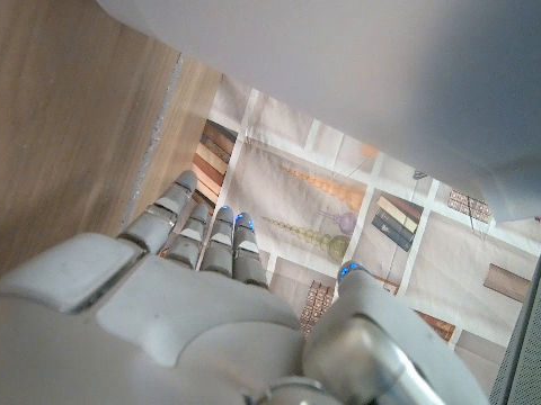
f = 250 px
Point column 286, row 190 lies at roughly 23 inches from the camera.
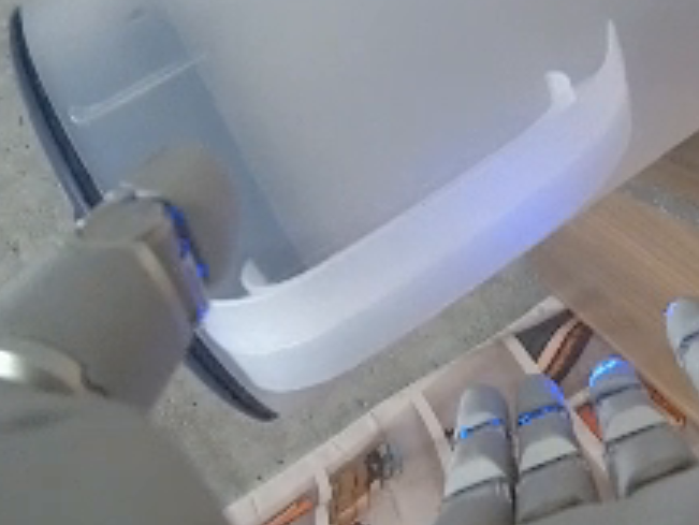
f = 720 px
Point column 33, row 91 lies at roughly 9 inches from the camera.
